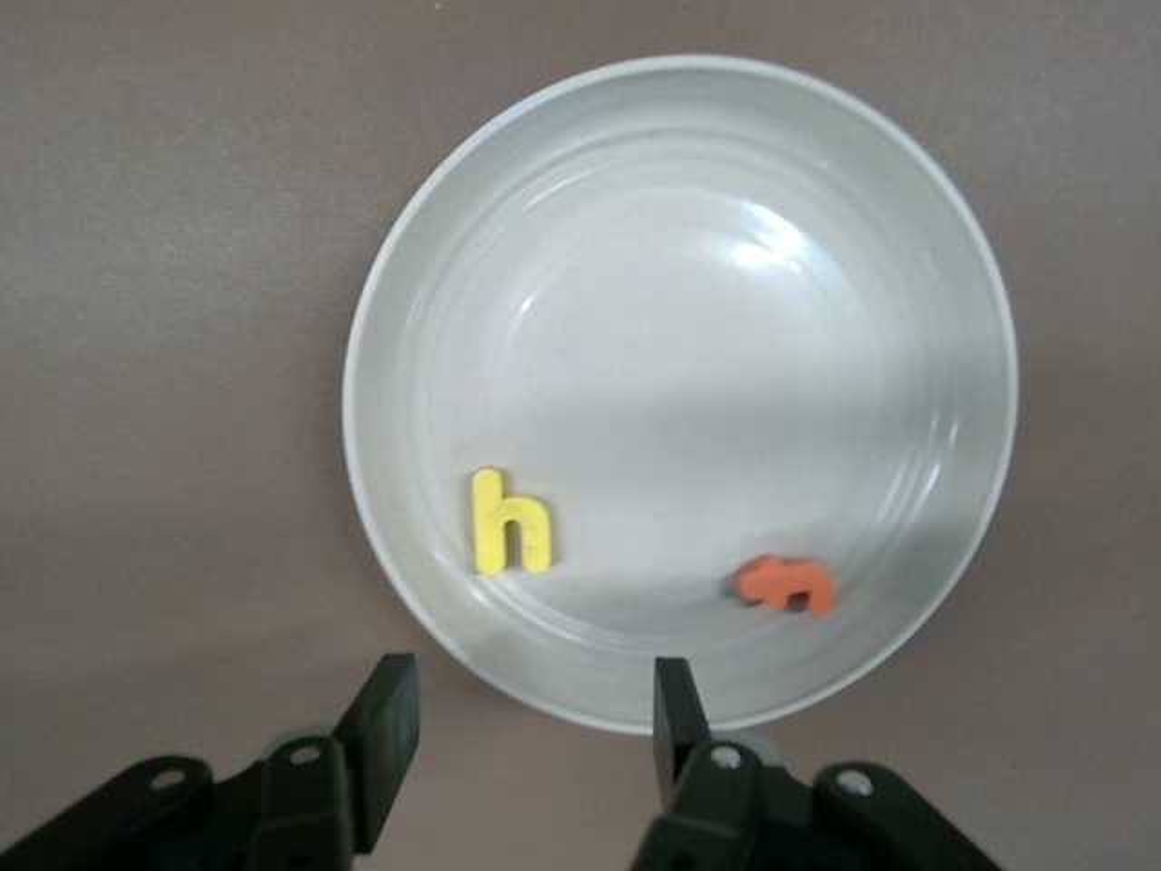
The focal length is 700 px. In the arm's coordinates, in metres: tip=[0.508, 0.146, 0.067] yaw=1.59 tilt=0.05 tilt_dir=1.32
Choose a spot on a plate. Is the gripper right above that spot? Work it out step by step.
Plate: pixel (686, 298)
Going straight down, the gripper lands at: (539, 597)
Gap right in the image ≈ 0.048 m
Gap up in the image ≈ 0.094 m
Image right, in the arm's axes = (cos(yaw), sin(yaw)) = (cos(1.59), sin(1.59)) = (-0.019, 1.000)
Image up, in the arm's axes = (-sin(yaw), cos(yaw)) = (-1.000, -0.019)
Move = gap right * image right + gap up * image up = 0.048 * (-0.019, 1.000) + 0.094 * (-1.000, -0.019) = (-0.095, 0.046) m
New position = tip + move = (0.508, 0.146) + (-0.095, 0.046) = (0.413, 0.192) m
Distance to move = sqrt((-0.095)^2 + 0.046^2) = 0.106 m
Lined up (within 0.02 m)? 0.106 >= 0.02, so no
